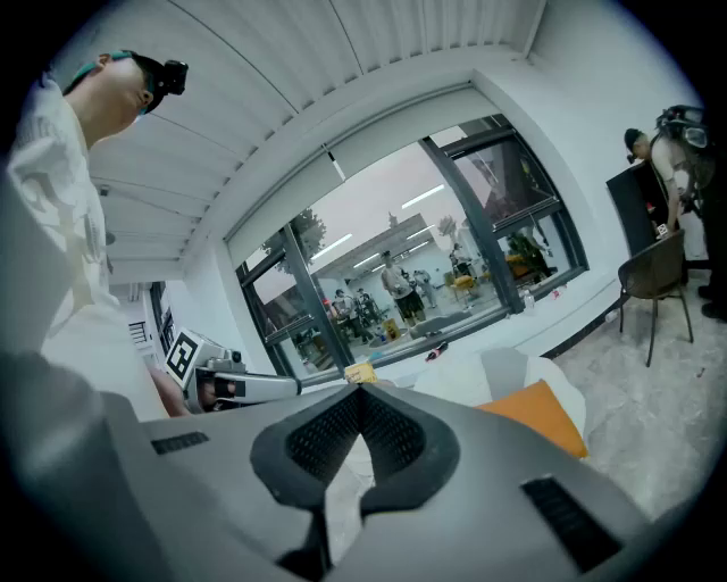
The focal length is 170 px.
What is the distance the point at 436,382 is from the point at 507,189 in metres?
1.626

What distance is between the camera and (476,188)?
114.9 centimetres

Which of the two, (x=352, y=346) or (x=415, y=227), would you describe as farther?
(x=352, y=346)

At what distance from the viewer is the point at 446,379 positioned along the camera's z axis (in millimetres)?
824

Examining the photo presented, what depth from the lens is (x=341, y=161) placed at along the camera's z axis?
4.242ft

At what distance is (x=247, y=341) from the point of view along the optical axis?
1.583 metres

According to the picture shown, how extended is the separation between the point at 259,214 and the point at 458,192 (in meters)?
1.907

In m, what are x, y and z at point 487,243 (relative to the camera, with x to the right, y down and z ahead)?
(0.964, -0.419, 1.145)

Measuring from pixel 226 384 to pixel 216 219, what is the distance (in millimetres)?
2235

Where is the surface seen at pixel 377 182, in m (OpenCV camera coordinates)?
(0.121, -1.060, 1.411)

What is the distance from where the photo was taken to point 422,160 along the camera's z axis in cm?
128.7

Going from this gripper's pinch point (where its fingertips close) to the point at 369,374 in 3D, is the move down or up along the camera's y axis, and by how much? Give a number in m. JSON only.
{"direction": "down", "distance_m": 0.394}

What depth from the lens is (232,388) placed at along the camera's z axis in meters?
0.152

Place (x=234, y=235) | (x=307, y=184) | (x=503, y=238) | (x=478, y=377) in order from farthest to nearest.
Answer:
(x=234, y=235) > (x=307, y=184) > (x=503, y=238) > (x=478, y=377)

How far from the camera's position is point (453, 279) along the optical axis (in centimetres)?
143.9

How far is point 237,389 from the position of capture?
0.150 m

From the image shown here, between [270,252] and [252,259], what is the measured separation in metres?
0.322

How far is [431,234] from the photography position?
1412mm

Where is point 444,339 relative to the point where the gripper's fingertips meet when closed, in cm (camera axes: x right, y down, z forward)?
(66.2, 29.1, 120.6)

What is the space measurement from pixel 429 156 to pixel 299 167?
1.213 meters

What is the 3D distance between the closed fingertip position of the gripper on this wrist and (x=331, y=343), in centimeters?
150.4

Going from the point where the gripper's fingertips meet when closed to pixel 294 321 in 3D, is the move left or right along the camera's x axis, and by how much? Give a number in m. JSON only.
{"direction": "left", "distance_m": 0.691}

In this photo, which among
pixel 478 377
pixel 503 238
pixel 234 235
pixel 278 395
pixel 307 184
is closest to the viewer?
pixel 278 395

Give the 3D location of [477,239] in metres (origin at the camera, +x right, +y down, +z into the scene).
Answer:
(0.988, -0.507, 1.303)

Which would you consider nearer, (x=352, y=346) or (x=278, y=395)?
(x=278, y=395)

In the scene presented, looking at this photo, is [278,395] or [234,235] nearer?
[278,395]

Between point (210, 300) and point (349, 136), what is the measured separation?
2.258 meters
